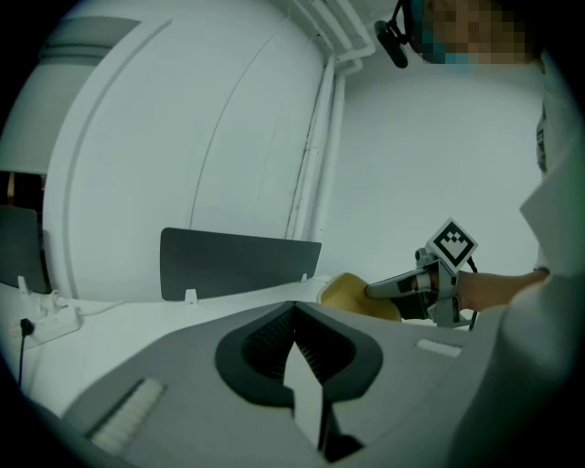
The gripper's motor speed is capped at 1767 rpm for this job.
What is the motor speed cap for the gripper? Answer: The motor speed cap is 1767 rpm.
For the log: distance between the point at 353,294 and the spot at 169,170? Roughly is fine. Answer: It comes to 64 cm.
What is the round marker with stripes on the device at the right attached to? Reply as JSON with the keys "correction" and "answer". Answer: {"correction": "The marker is square with a black and white checkered pattern, not round with stripes.", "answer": "It is attached to the hand-held device near the person's arm."}
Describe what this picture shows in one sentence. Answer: A wide-angle view past a grey and black gripper shows a person at the right with a hand-held device next to a yellowish object, with a dark panel and pipes along the wall behind.
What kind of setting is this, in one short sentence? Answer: It is an indoor room with pale walls and a white table.
